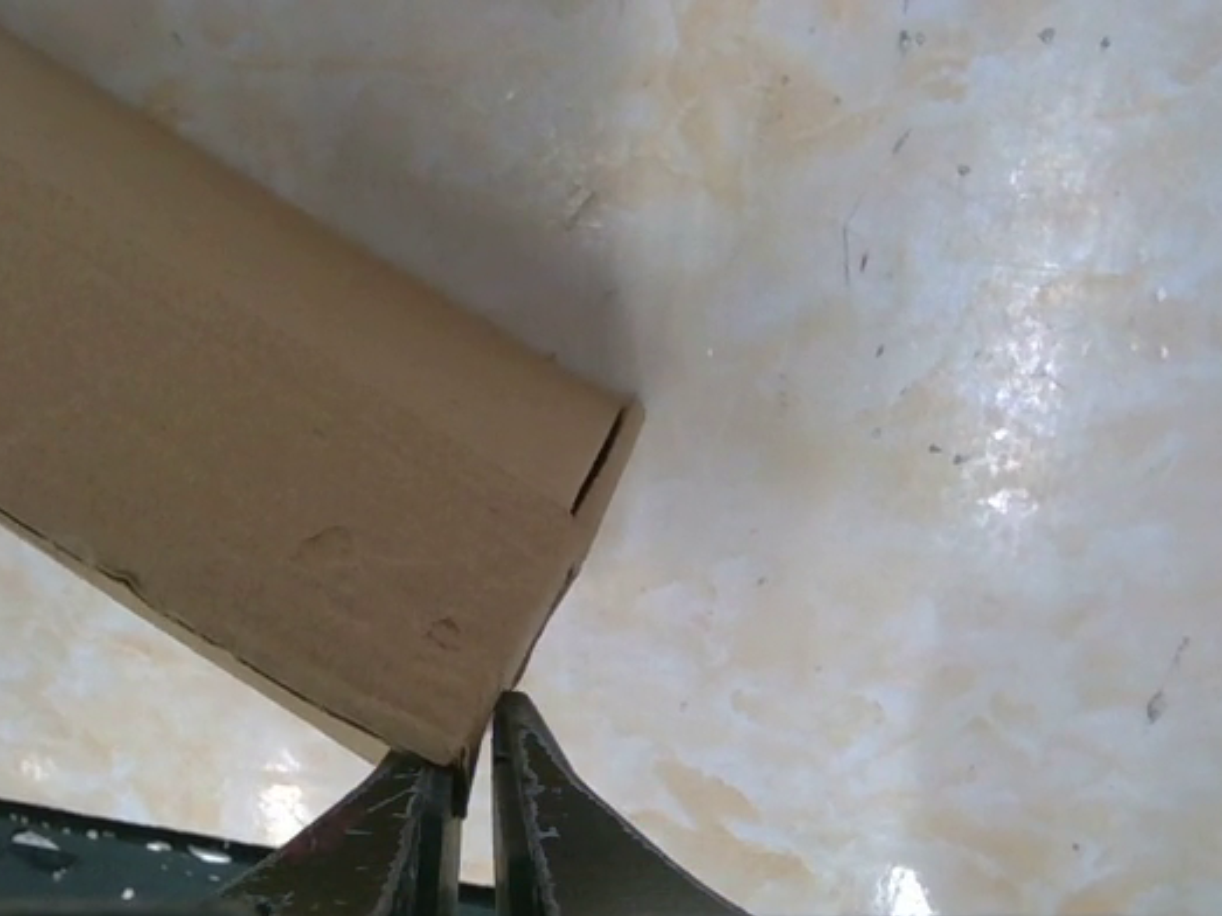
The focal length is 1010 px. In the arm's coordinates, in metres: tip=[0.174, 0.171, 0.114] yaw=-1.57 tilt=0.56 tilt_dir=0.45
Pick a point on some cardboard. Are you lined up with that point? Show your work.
Cardboard: pixel (281, 445)
Where the gripper would land: (599, 505)
Gap right in the picture ~ -0.023 m
Gap up in the picture ~ 0.041 m
Picture right, in the arm's axes = (cos(yaw), sin(yaw)) = (cos(-1.57), sin(-1.57)) = (0.001, -1.000)
Picture up, in the arm's axes = (-sin(yaw), cos(yaw)) = (1.000, 0.001)
Move = gap right * picture right + gap up * picture up = -0.023 * (0.001, -1.000) + 0.041 * (1.000, 0.001) = (0.041, 0.023) m
Goal = tip + move = (0.174, 0.171) + (0.041, 0.023) = (0.215, 0.194) m
Distance to move = sqrt(0.041**2 + 0.023**2) = 0.047 m
Lined up (within 0.02 m)? 0.047 >= 0.02, so no
